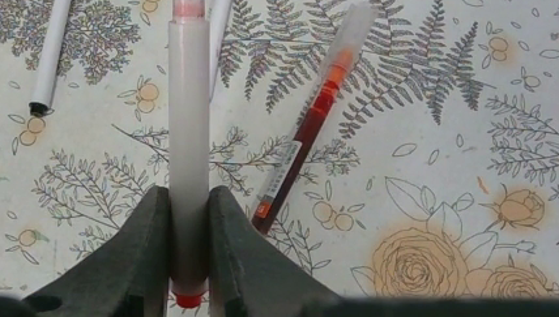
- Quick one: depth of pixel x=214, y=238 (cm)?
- approx. 11.7 centimetres
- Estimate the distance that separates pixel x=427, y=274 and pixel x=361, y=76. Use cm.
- approx. 9.9 centimetres
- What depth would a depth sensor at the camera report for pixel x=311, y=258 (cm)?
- approx. 26.2 centimetres
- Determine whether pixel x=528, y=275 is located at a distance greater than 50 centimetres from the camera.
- no
